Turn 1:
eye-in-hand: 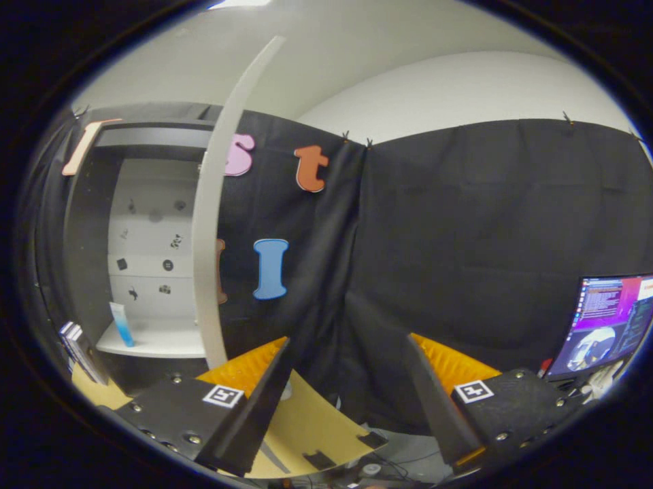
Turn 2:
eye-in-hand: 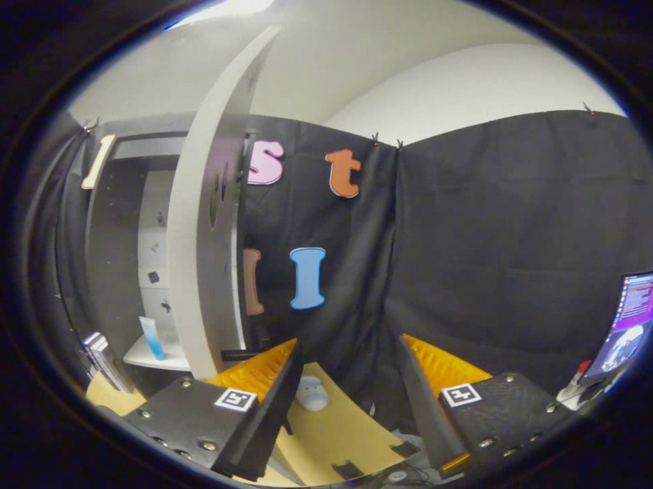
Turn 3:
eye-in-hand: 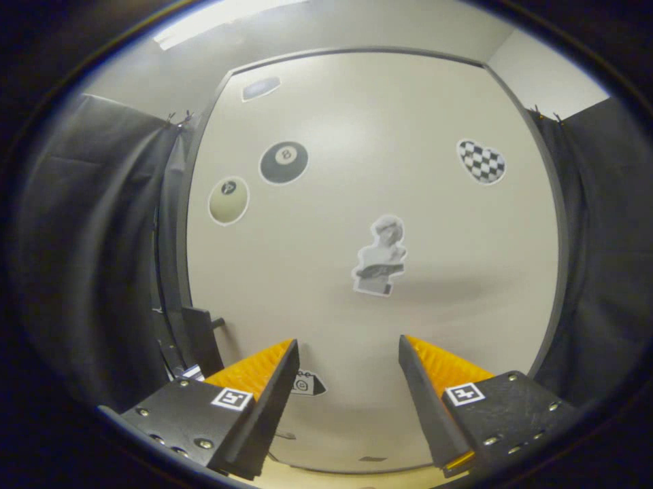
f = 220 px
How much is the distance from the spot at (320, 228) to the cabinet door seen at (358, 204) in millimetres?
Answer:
Approximately 35 millimetres.
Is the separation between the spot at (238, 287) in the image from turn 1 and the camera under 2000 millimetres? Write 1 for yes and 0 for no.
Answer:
1
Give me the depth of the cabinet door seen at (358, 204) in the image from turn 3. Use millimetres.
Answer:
Approximately 159 millimetres.
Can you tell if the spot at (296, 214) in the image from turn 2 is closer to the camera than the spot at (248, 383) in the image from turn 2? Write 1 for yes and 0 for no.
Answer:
0
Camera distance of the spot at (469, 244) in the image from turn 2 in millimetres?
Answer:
Approximately 747 millimetres.
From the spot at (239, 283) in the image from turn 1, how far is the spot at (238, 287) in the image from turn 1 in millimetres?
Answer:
Approximately 21 millimetres.
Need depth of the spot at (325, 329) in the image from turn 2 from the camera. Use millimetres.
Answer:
Approximately 1105 millimetres.
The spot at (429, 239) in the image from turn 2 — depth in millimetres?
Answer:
Approximately 937 millimetres.
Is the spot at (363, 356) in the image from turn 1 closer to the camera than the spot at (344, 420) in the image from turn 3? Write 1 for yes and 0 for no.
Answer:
0
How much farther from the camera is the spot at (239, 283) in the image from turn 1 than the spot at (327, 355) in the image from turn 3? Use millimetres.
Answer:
869 millimetres.
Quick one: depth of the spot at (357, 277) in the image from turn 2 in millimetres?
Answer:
Approximately 1130 millimetres.
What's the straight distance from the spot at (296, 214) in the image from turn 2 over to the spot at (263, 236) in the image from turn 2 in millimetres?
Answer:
Approximately 192 millimetres.
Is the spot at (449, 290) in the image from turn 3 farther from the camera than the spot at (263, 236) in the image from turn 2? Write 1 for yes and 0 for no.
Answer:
0
